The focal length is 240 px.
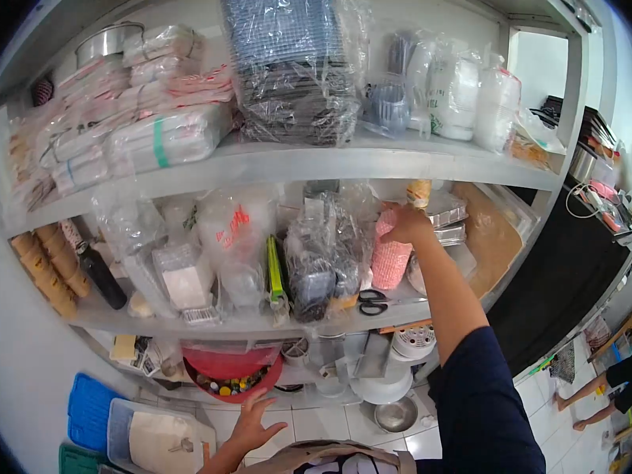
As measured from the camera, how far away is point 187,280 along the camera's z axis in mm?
454

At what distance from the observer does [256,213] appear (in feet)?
1.935

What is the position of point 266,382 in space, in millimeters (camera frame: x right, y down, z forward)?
(-167, 480, 691)

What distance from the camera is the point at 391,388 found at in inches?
42.64

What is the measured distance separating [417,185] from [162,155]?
0.545m

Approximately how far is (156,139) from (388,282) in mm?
595

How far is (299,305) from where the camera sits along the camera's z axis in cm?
50.2

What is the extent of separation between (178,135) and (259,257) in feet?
1.162

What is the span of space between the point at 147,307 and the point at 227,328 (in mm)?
229

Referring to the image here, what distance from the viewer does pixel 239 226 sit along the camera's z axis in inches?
23.62

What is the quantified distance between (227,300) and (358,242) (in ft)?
1.118

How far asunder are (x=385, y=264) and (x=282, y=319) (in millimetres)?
282

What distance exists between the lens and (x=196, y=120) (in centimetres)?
23.6

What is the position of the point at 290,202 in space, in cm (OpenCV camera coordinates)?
(-7.2, -9.9, 68.3)

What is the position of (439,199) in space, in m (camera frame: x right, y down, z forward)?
(0.330, -0.104, 0.589)

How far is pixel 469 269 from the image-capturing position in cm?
56.8

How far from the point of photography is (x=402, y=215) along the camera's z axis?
0.491m

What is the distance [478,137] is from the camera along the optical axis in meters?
0.353
